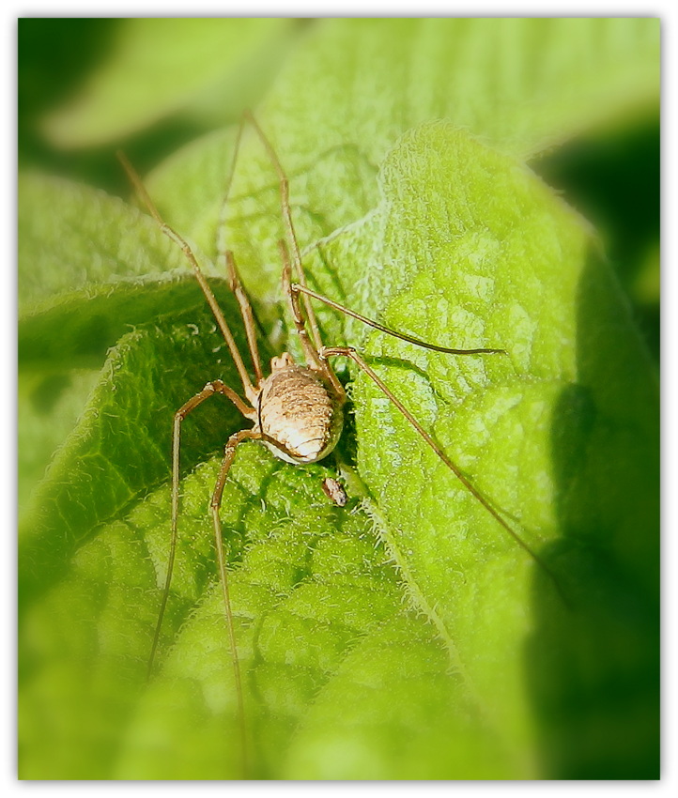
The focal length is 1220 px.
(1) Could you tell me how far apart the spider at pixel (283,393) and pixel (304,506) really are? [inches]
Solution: 0.3
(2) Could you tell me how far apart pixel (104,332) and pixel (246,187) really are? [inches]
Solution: 0.7
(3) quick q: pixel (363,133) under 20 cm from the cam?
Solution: Yes.
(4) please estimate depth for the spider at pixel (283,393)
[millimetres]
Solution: 76
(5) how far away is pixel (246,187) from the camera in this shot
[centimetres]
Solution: 8.7
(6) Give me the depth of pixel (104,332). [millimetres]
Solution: 74
